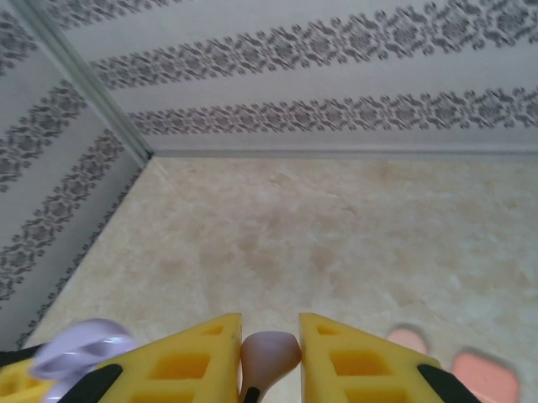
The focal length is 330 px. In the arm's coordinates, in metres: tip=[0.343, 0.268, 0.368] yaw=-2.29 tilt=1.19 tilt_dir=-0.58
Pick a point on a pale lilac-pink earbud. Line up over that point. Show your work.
Pale lilac-pink earbud: at (269, 353)
Going straight down, the gripper lands at: (271, 329)
Gap right in the image: about 0.000 m
Gap up in the image: about -0.006 m
Image right, in the arm's axes = (cos(yaw), sin(yaw)) = (cos(-2.29), sin(-2.29)) = (-0.659, -0.752)
Image up, in the arm's axes = (-sin(yaw), cos(yaw)) = (0.752, -0.659)
Move = gap right * image right + gap up * image up = 0.000 * (-0.659, -0.752) + (-0.006) * (0.752, -0.659) = (-0.005, 0.004) m
New position = tip + move = (0.343, 0.268) + (-0.005, 0.004) = (0.338, 0.272) m
Length of the move = sqrt((-0.005)^2 + 0.004^2) = 0.006 m
Lined up before the move (within 0.02 m)? 0.006 < 0.02, so yes
